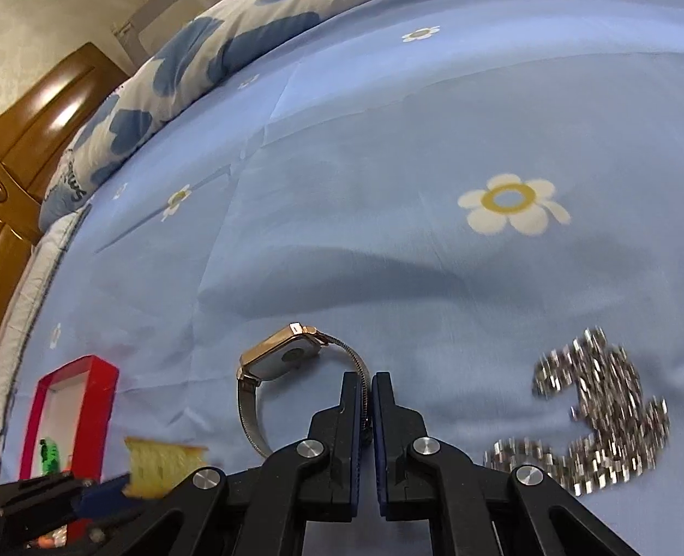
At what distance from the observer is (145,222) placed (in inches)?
14.34

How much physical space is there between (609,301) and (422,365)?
0.261 feet

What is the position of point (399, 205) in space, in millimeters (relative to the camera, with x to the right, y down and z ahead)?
(29, -38, 172)

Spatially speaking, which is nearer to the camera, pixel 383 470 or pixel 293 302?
pixel 383 470

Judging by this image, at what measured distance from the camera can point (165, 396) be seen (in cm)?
18.4

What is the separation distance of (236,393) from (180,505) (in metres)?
0.107

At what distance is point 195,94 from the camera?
2.088 ft

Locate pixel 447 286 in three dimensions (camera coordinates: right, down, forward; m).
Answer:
(0.044, 0.003, 0.135)

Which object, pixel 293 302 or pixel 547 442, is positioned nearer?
pixel 547 442

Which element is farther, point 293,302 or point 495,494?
point 293,302

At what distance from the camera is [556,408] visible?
9.2 centimetres

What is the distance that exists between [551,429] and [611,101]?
20.6cm

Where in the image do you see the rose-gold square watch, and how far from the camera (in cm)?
[285,357], 14.2 cm

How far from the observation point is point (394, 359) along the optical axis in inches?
5.17

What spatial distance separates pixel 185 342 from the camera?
199mm

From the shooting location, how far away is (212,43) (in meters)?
0.552

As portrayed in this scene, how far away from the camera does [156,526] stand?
1.84 inches

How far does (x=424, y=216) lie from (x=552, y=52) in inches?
8.61
